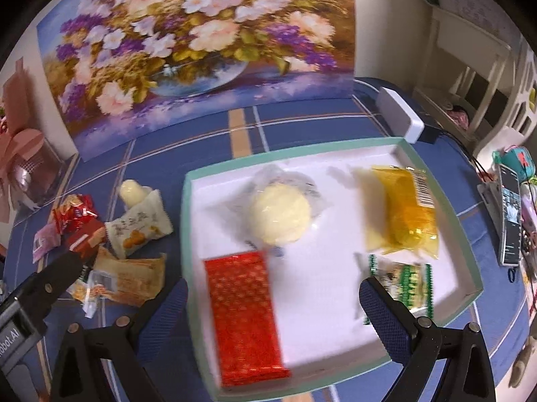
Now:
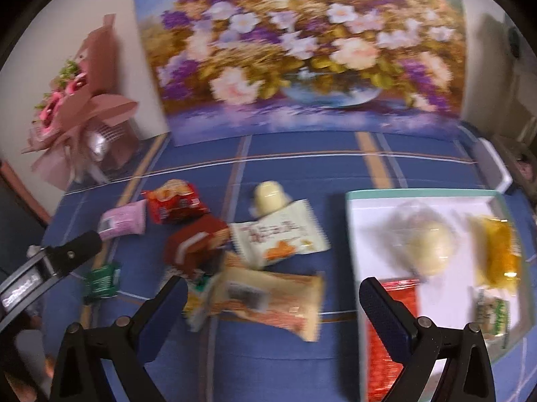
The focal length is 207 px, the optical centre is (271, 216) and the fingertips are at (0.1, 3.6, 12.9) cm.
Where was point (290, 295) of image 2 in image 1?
[129, 276]
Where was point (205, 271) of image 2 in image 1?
[89, 266]
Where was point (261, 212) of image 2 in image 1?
[128, 208]
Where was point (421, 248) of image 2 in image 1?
[252, 216]
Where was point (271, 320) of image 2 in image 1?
[125, 300]
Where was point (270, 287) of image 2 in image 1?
[119, 272]
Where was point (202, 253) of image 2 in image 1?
[87, 251]
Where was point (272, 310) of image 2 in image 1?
[121, 290]
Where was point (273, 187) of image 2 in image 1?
[129, 184]
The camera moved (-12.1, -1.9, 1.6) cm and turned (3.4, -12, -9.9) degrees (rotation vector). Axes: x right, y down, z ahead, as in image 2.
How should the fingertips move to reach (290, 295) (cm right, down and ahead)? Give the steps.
Same point in image 1: (129, 276)
Lens distortion: too large to triangulate
Depth by eye ≈ 16.2 cm
Right of the camera ≈ 1.6 cm
Down from the camera ≈ 6.5 cm
From the fingertips = (right, down, depth) - fingertips = (1.6, 6.5, 16.2) - (0.1, 3.6, 12.9) = (1.5, 2.9, 3.3) cm
Is that point where the fingertips would close? no
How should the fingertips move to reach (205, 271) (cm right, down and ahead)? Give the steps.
Same point in image 1: (89, 266)
Lens distortion: too large to triangulate
Depth by eye ≈ 19.7 cm
Right of the camera ≈ -6.6 cm
Down from the camera ≈ 5.5 cm
From the fingertips = (right, down, depth) - fingertips = (-6.6, 5.5, 19.7) - (0.1, 3.6, 12.9) = (-6.7, 1.9, 6.8) cm
Is that point where the fingertips would close? no
